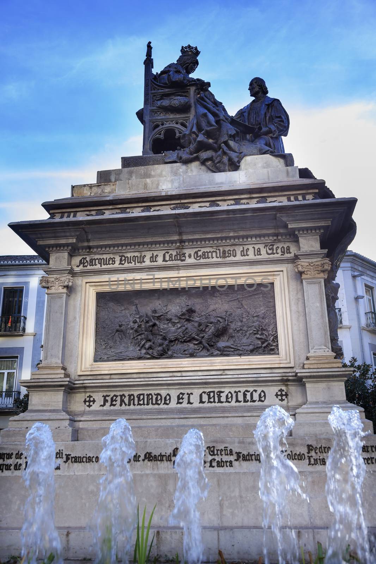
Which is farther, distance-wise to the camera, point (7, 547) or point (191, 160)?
point (191, 160)

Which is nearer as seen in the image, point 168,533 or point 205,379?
point 168,533

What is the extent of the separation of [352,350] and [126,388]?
22.5 m

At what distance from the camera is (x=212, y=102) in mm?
12609

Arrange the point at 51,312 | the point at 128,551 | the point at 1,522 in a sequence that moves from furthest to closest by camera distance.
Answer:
the point at 51,312, the point at 1,522, the point at 128,551

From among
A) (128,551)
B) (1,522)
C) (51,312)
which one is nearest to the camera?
(128,551)

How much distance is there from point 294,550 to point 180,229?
5614mm

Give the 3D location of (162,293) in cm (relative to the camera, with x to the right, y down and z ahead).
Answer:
(-46, 20, 1034)

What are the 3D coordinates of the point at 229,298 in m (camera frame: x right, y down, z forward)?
(0.74, 0.29, 10.12)

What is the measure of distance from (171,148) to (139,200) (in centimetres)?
274

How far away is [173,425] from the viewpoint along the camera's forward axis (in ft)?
29.5

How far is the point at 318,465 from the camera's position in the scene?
7.99 m

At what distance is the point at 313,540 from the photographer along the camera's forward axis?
22.9 feet

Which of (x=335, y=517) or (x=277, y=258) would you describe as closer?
(x=335, y=517)

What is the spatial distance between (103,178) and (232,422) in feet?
18.9

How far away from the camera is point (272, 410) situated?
858 centimetres

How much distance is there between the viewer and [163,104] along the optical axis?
12.8m

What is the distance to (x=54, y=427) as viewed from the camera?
9.03m

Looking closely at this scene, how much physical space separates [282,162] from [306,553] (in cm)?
724

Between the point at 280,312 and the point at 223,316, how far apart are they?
0.99 meters

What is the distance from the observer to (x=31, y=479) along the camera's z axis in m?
8.21

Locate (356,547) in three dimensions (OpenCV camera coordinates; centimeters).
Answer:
(195, 307, 662)

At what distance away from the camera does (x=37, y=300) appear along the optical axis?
3209cm
